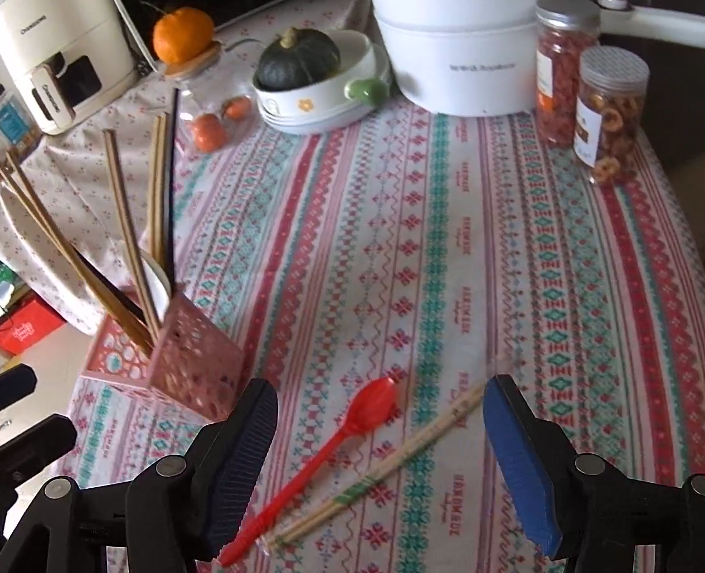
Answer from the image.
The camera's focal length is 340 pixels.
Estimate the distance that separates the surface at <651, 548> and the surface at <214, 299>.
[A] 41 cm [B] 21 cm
[A]
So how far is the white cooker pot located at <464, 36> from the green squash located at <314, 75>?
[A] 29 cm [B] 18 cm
[B]
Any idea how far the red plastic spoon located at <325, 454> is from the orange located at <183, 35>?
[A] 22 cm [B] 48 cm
[B]
